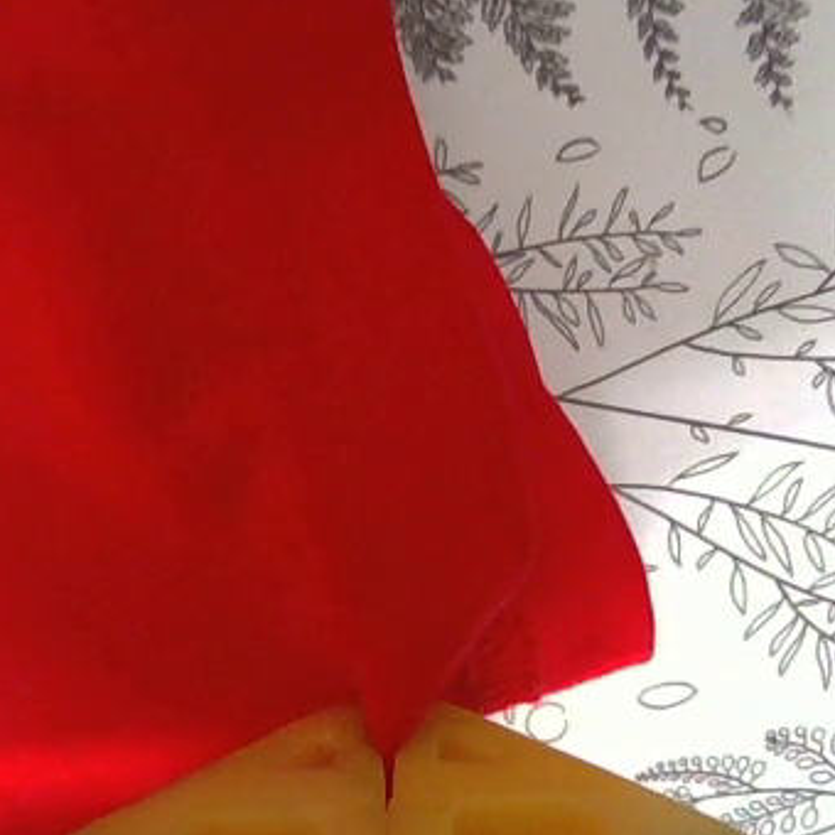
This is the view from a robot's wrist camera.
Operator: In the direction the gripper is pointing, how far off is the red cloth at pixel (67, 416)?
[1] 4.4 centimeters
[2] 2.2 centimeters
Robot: [2]
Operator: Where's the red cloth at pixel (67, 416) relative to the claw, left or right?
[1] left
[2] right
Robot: [1]
